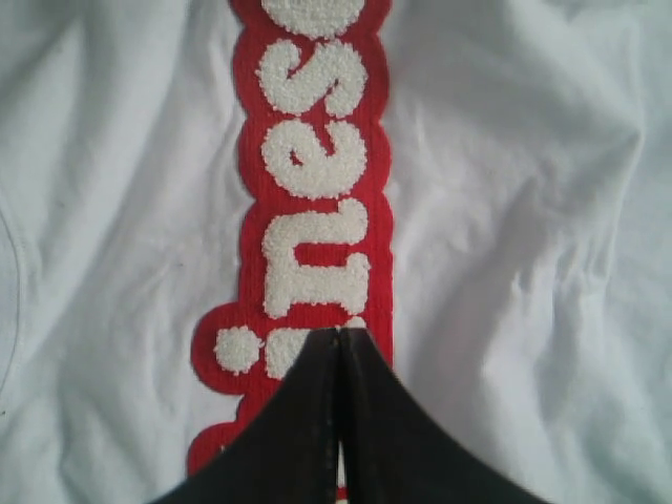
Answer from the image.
The camera's distance to the lettering at <315, 167> comes out to 21 centimeters.
The camera's distance to point <282, 55> comes out to 21 centimeters.
Point <665, 88> lies at roughly 23 centimeters from the camera.
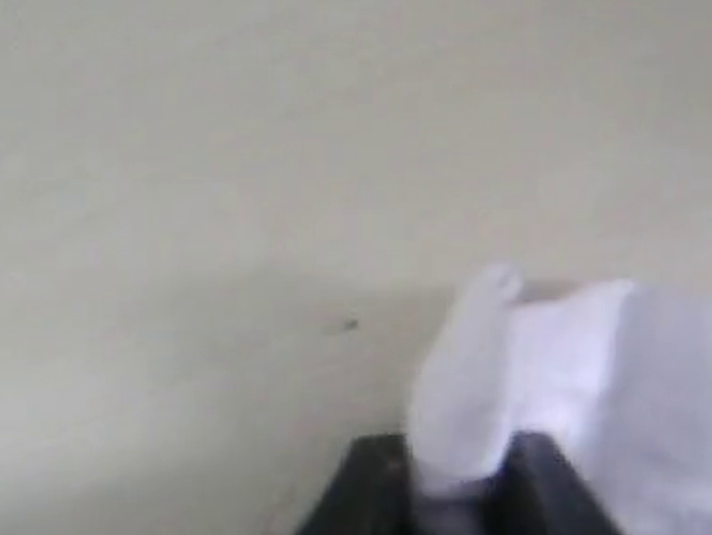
The camera's distance to the white cloth at <477, 394> comes out to 13 centimeters.
The camera's distance to point <272, 247> comes out to 13 centimeters.
Point <451, 302> lies at roughly 13 centimeters from the camera.
